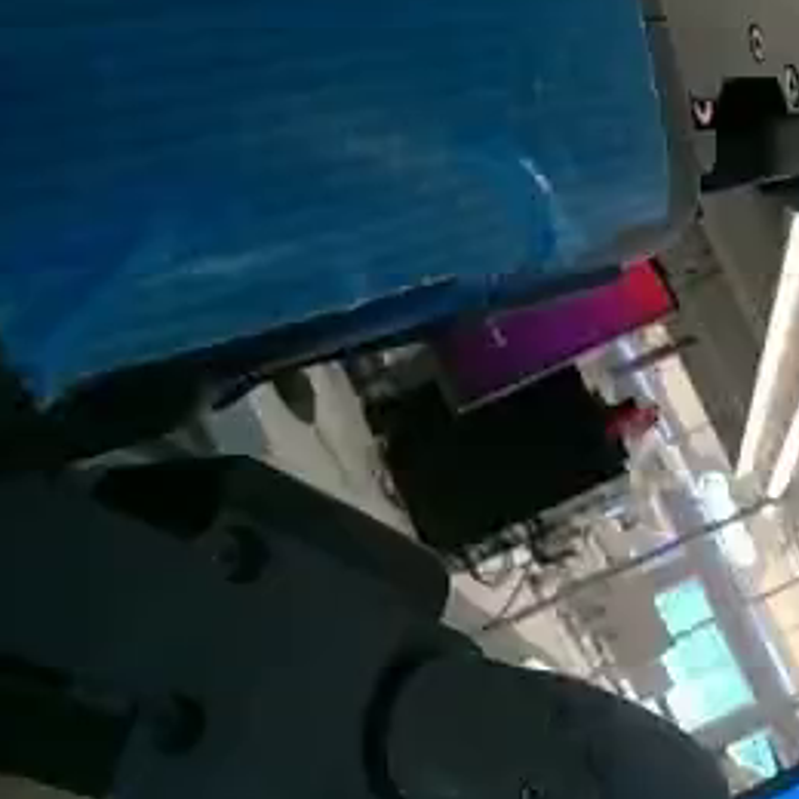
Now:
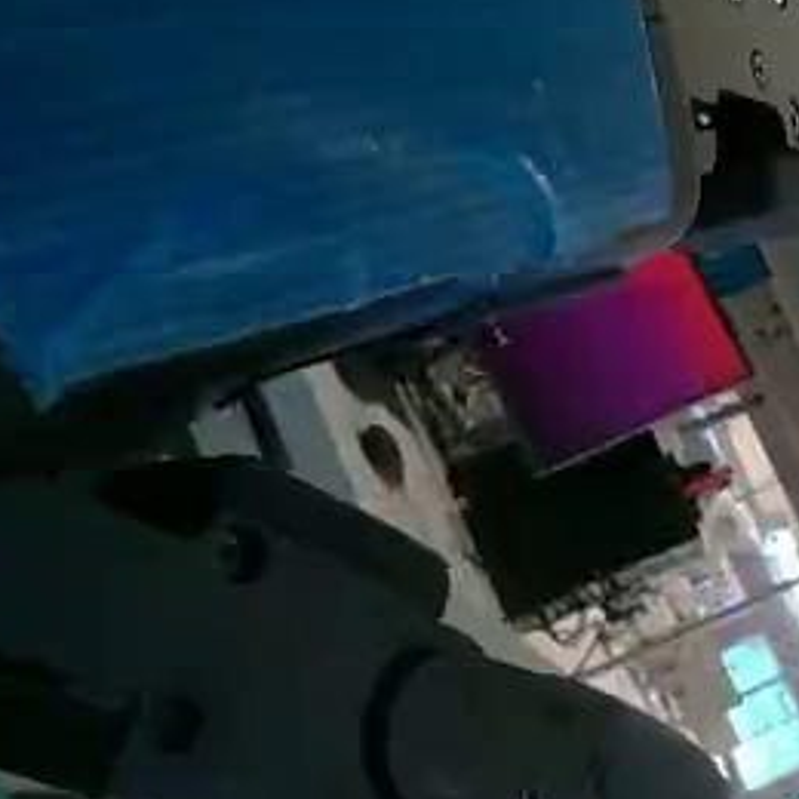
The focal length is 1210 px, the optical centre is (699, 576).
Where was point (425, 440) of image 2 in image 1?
[341, 375]
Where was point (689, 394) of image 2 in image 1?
[615, 329]
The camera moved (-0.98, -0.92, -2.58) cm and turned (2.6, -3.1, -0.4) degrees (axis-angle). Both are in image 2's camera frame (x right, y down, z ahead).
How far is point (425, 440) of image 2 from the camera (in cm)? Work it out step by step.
Match in image 1: (341, 375)
Lens distortion: small
With the camera's turn undone = (341, 375) rotated by (-2.6, 3.1, 0.4) degrees = (414, 431)
Disparity in x = 414 - 425 = -11 px
Pixels from centre = 414 - 699 = -285 px
Depth = (focal length × move right - pixels from centre × move ahead) / disparity = (1210 × (-0.98) - (-285) × (-2.58)) / (-11) = (-1185.8 - 735.3) / (-11) = -1921.1 / (-11) = 174.6 cm
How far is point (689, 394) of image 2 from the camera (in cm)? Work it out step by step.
Match in image 1: (615, 329)
Lens distortion: small
With the camera's turn undone = (615, 329) rotated by (-2.6, 3.1, 0.4) degrees = (683, 386)
Disparity in y = 386 - 394 = -8 px, too small to triangulate
Depth ≈ 163.0 cm
